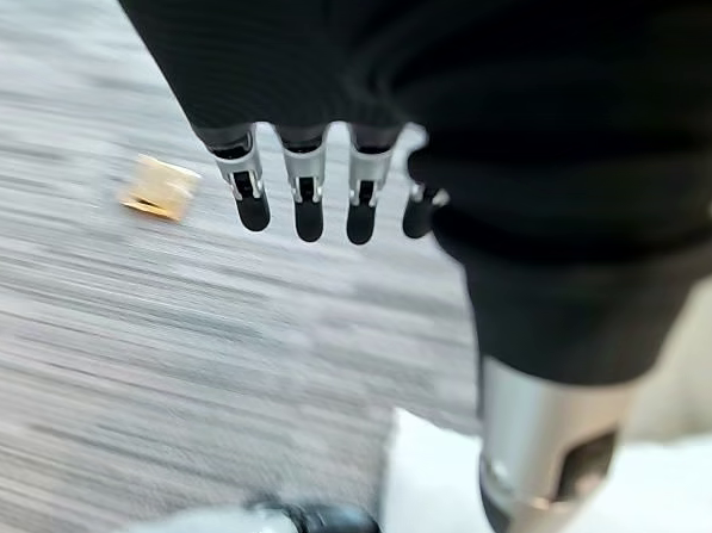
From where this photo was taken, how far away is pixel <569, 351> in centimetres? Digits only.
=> 5.8
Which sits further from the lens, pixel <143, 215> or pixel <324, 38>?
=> pixel <143, 215>
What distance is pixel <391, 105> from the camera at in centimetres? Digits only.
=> 7.0
